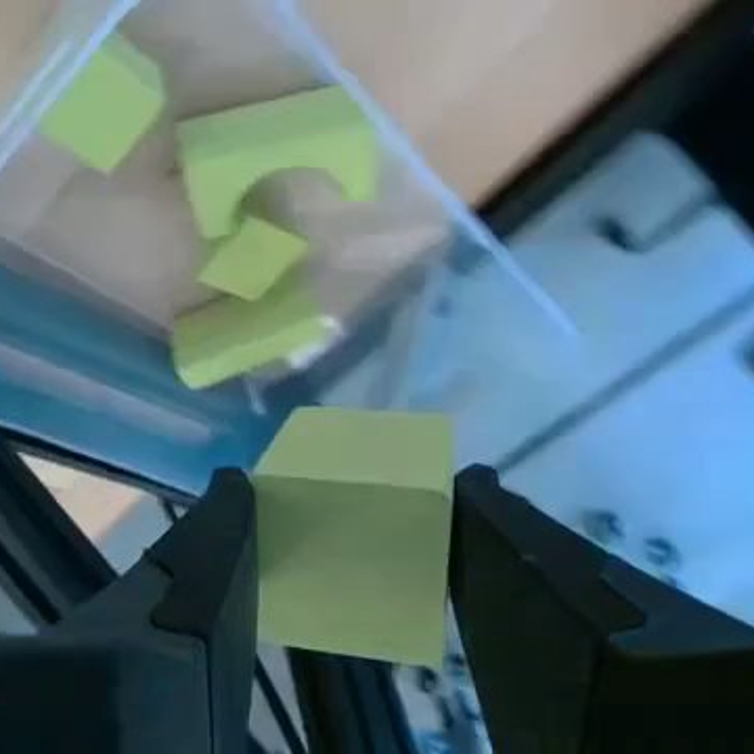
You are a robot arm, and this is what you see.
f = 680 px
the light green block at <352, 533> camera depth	0.091 meters
